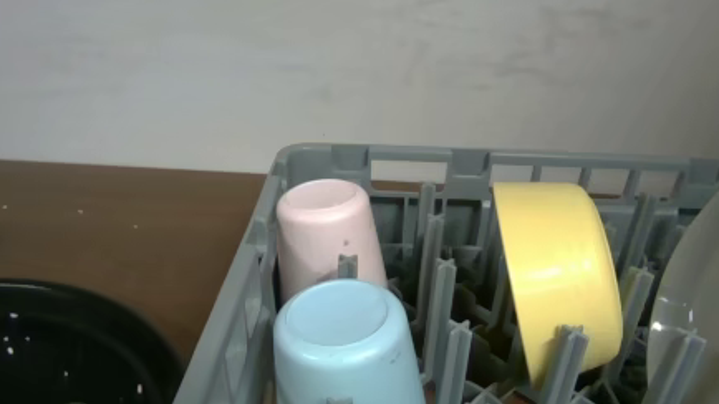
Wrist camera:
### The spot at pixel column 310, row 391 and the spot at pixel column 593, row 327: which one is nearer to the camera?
the spot at pixel column 310, row 391

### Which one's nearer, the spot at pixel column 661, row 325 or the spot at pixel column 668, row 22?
the spot at pixel column 661, row 325

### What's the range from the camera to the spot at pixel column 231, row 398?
23 cm

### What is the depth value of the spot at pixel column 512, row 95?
59 cm

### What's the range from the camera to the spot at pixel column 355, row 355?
21 cm

